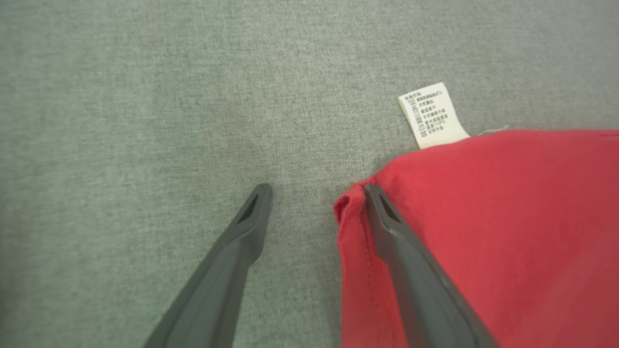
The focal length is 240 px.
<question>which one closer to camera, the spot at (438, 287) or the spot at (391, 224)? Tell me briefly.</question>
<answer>The spot at (438, 287), by the look of it.</answer>
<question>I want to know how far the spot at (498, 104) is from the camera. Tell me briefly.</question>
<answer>0.130 meters or so.</answer>
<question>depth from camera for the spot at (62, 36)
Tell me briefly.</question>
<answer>0.087 meters or so.</answer>
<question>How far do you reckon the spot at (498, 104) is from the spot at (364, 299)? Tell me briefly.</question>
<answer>Looks like 0.131 meters.</answer>
